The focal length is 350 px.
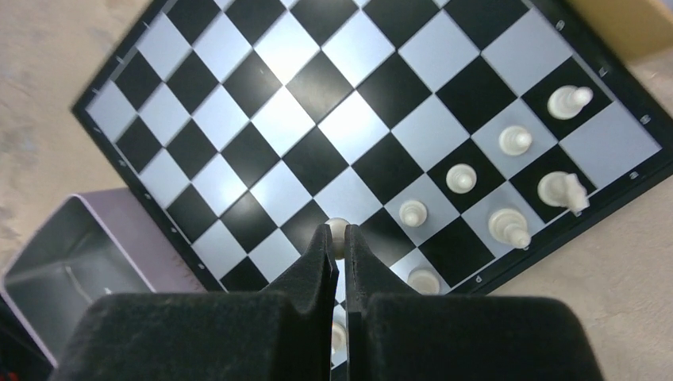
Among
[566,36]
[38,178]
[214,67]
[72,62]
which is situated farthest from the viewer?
[38,178]

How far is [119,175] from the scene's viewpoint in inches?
10.77

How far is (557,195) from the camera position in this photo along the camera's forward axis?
0.566ft

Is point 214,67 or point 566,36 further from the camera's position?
point 214,67

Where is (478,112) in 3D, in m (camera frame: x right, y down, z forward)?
(0.074, -0.046, 0.188)

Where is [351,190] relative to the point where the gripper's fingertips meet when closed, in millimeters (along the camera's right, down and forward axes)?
(7, -18, 61)

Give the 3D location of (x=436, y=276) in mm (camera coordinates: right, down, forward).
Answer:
(56, 48, 204)

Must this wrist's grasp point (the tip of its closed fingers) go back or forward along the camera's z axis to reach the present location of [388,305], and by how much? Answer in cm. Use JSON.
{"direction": "back", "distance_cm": 11.7}

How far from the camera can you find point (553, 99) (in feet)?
0.573

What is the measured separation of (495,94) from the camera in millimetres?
185

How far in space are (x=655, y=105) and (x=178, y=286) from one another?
29.3cm

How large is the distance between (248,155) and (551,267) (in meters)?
0.200

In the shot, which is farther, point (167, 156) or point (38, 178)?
point (38, 178)

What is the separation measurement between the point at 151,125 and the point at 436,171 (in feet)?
0.646

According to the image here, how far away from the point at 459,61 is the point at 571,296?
153mm

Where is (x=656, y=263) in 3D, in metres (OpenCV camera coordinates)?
(0.175, 0.038, 0.190)

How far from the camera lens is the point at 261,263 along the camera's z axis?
0.233 metres

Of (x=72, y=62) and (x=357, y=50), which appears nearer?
(x=357, y=50)

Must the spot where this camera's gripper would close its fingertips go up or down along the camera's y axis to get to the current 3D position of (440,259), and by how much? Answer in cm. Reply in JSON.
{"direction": "down", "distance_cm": 2.2}

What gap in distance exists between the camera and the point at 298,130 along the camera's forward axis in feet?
0.704

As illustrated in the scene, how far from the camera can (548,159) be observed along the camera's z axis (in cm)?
18.2

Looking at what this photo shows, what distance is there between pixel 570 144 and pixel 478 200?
54 millimetres

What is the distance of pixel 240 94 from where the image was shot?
221 millimetres

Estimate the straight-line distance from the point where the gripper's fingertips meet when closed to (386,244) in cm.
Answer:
6.8

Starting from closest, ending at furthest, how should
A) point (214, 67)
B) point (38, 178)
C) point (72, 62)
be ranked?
point (214, 67)
point (72, 62)
point (38, 178)

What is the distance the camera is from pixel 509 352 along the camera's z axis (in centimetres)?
3.0

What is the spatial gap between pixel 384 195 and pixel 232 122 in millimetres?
110
